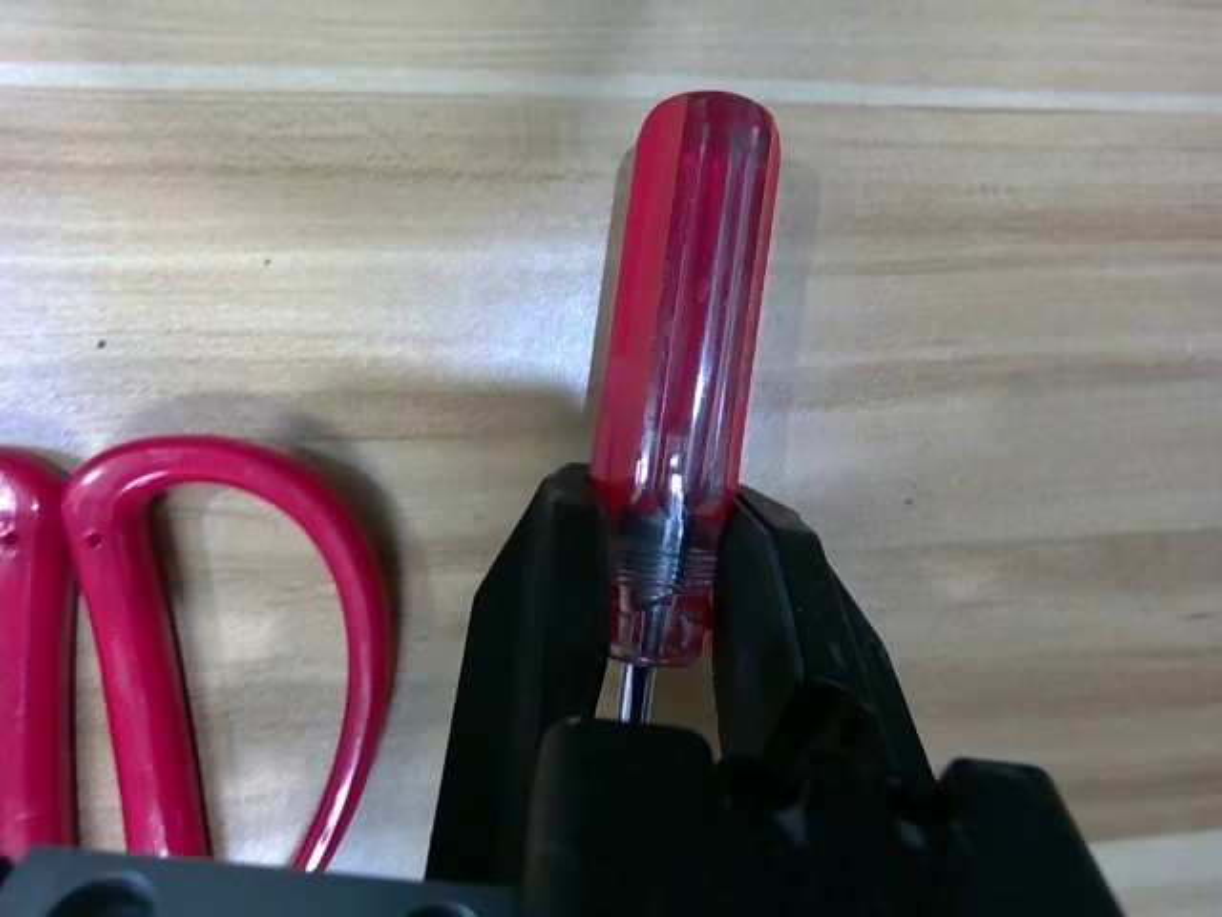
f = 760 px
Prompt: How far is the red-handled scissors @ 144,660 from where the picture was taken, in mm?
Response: About 111 millimeters.

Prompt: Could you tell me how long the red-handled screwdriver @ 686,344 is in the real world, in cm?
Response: I'd guess 7.8 centimeters.

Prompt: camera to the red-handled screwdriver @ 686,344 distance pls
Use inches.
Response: About 4.0 inches.

